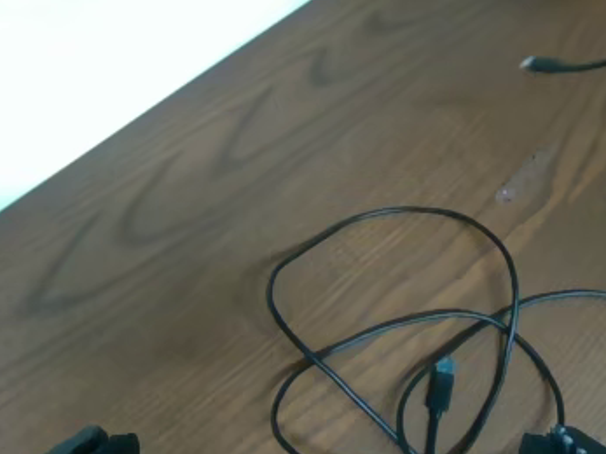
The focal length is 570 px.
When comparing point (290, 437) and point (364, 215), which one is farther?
point (364, 215)

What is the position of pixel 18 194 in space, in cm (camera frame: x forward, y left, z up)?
(52.4, 25.6, 2.9)

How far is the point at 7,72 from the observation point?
0.450 m

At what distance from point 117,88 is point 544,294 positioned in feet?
1.346

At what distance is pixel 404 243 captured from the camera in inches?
18.61

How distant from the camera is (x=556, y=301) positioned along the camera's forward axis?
0.435m

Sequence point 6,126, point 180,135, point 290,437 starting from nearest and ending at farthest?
point 290,437 → point 6,126 → point 180,135

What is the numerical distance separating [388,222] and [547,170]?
0.500 ft

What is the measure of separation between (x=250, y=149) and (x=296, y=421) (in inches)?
9.98

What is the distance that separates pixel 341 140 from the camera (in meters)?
0.533

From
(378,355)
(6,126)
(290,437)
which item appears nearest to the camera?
(290,437)

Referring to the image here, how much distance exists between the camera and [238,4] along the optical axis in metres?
0.569

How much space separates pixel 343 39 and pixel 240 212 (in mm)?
229

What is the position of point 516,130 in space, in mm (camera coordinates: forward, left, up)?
(523, -198, 90)

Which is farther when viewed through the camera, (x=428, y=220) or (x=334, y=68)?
(x=334, y=68)

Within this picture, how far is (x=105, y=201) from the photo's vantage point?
1.698 ft

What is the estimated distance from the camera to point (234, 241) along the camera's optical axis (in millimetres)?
486

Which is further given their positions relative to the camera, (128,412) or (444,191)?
(444,191)

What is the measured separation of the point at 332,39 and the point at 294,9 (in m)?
0.060

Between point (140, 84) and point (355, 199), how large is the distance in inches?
9.05

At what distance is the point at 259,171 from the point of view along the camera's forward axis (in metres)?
0.522

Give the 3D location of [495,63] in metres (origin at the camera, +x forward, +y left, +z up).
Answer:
(0.568, -0.193, 0.163)

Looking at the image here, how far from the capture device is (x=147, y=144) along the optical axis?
21.58 inches
